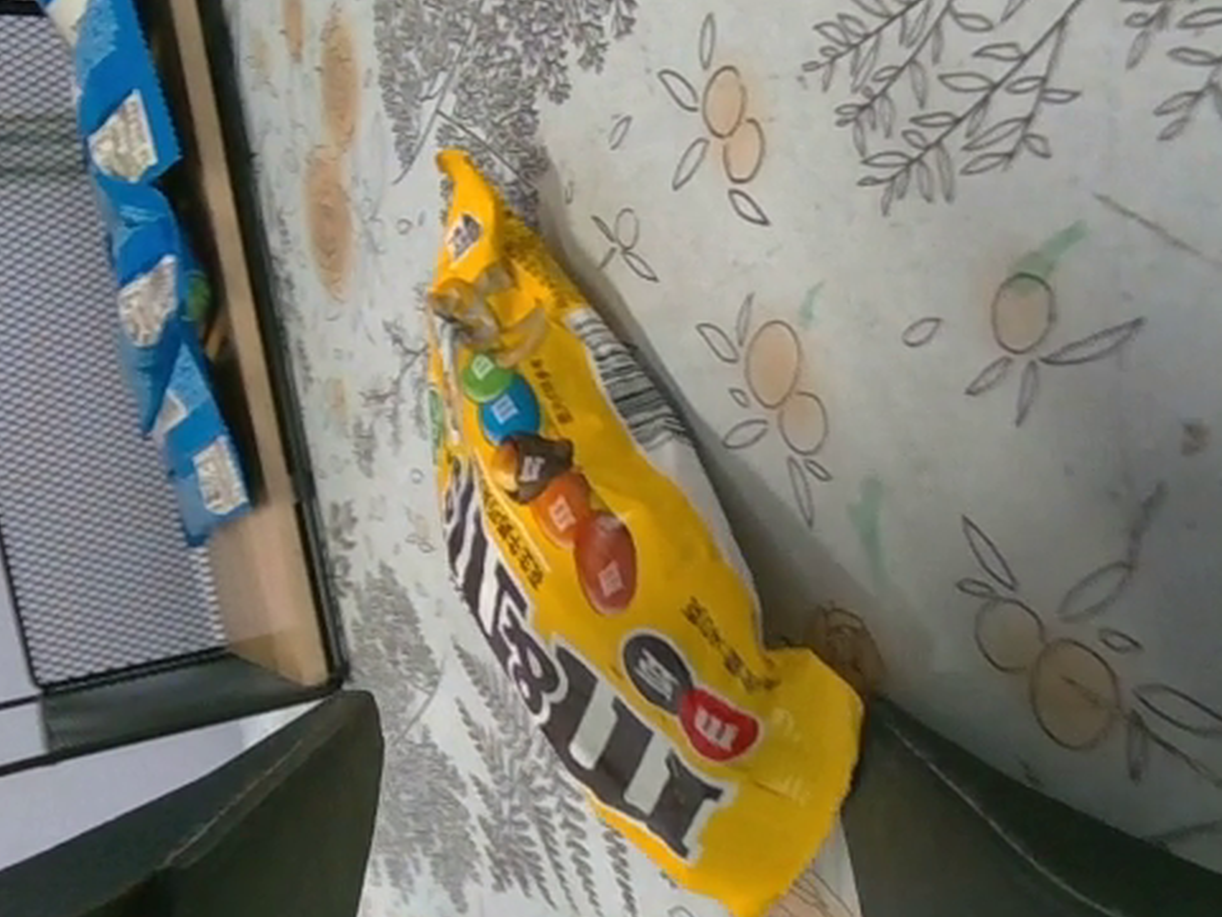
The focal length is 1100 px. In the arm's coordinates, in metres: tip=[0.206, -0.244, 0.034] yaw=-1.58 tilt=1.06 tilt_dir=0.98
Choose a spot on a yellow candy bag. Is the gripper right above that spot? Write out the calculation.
Yellow candy bag: at (696, 724)
Spot straight below the gripper: (615, 702)
Offset right in the image ≈ 0.011 m
Offset up in the image ≈ 0.000 m
Image right, in the arm's axes = (cos(yaw), sin(yaw)) = (cos(-1.58), sin(-1.58)) = (-0.009, -1.000)
Image up, in the arm's axes = (-sin(yaw), cos(yaw)) = (1.000, -0.009)
Move = offset right · image right + offset up · image up = 0.011 · (-0.009, -1.000) + 0.000 · (1.000, -0.009) = (0.000, -0.011) m
Goal = tip + move = (0.206, -0.244) + (0.000, -0.011) = (0.206, -0.255) m
Distance to move = √(0.000² + (-0.011)²) = 0.011 m
Lined up (within 0.02 m)? 0.011 < 0.02, so yes
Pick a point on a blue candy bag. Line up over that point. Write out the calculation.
Blue candy bag: at (128, 120)
Spot straight below the gripper: (615, 702)
Offset right in the image ≈ -0.290 m
Offset up in the image ≈ 0.077 m
Image right, in the arm's axes = (cos(yaw), sin(yaw)) = (cos(-1.58), sin(-1.58)) = (-0.009, -1.000)
Image up, in the arm's axes = (-sin(yaw), cos(yaw)) = (1.000, -0.009)
Move = offset right · image right + offset up · image up = -0.290 · (-0.009, -1.000) + 0.077 · (1.000, -0.009) = (0.080, 0.289) m
Goal = tip + move = (0.206, -0.244) + (0.080, 0.289) = (0.286, 0.045) m
Distance to move = √(0.080² + 0.289²) = 0.300 m
Lined up before moving (within 0.02 m)? 0.300 ≥ 0.02, so no
